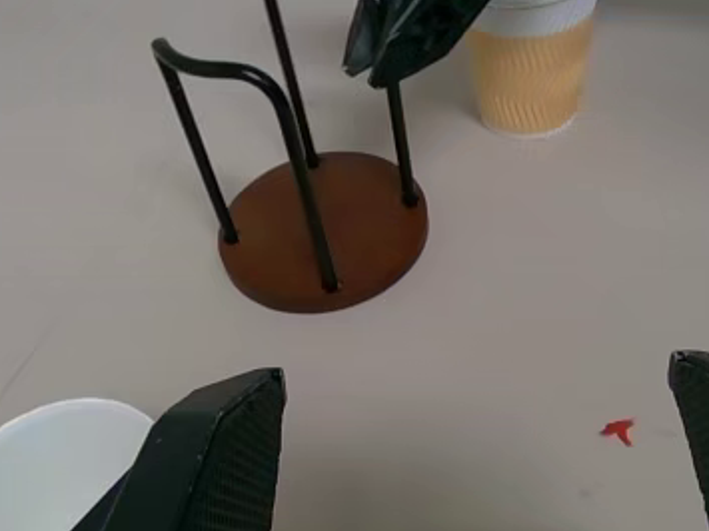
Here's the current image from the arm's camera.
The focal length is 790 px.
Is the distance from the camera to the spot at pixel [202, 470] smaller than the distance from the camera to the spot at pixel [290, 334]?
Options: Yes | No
Yes
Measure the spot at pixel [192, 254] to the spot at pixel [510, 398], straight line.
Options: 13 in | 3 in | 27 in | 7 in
7 in
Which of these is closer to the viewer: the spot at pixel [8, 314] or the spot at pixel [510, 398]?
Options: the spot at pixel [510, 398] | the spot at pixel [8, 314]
the spot at pixel [510, 398]
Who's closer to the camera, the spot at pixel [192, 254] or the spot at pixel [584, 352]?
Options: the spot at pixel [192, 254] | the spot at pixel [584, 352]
the spot at pixel [584, 352]
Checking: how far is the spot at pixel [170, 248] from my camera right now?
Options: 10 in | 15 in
15 in
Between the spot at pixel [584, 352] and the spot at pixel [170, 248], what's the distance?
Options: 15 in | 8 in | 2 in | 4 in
8 in
